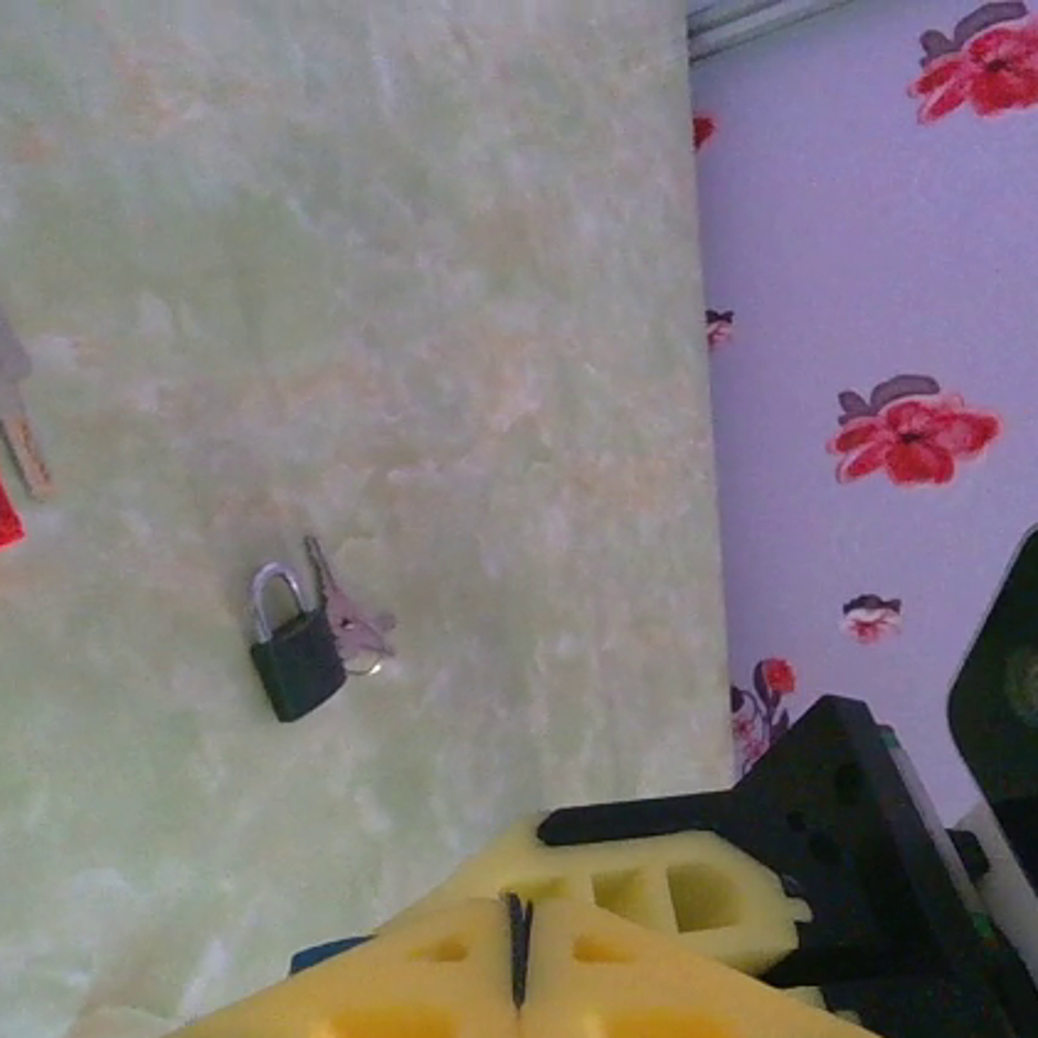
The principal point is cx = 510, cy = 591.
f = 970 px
Give me the signed offset of the small dark padlock from the camera along each of the axes x right, y down, z forward, in cm.
(-7.1, 2.5, 32.7)
